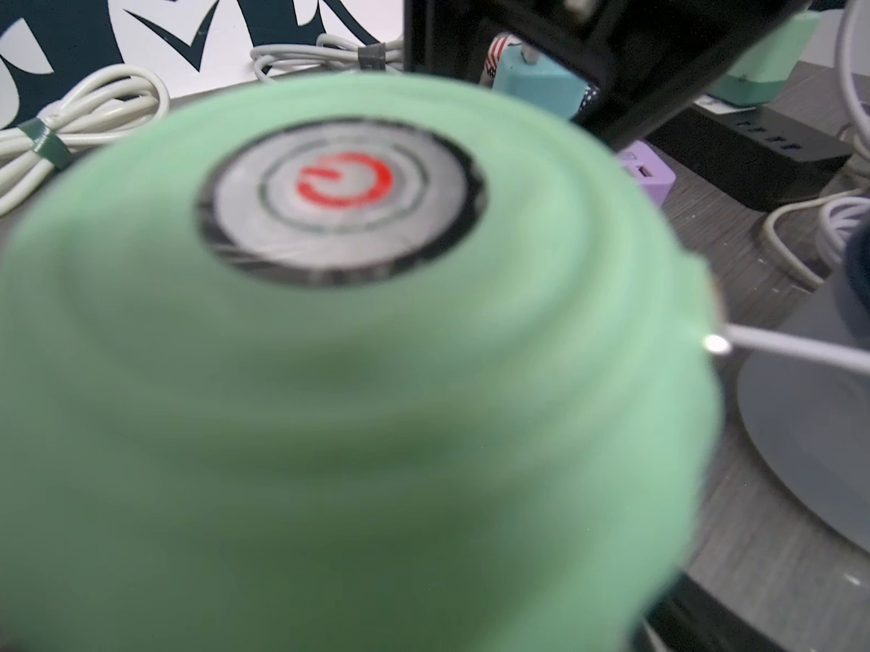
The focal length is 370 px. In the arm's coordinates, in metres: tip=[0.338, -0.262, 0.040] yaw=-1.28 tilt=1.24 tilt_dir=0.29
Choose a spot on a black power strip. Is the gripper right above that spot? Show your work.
Black power strip: at (747, 152)
Spot straight below the gripper: (387, 547)
Gap right in the image ~ 0.223 m
Gap up in the image ~ 0.192 m
Image right, in the arm's axes = (cos(yaw), sin(yaw)) = (cos(-1.28), sin(-1.28)) = (0.287, -0.958)
Image up, in the arm's axes = (-sin(yaw), cos(yaw)) = (0.958, 0.287)
Move = gap right * image right + gap up * image up = 0.223 * (0.287, -0.958) + 0.192 * (0.958, 0.287) = (0.248, -0.159) m
Goal = tip + move = (0.338, -0.262) + (0.248, -0.159) = (0.586, -0.421) m
Length of the move = sqrt(0.248**2 + (-0.159)**2) = 0.295 m
Lined up (within 0.02 m)? 0.295 >= 0.02, so no
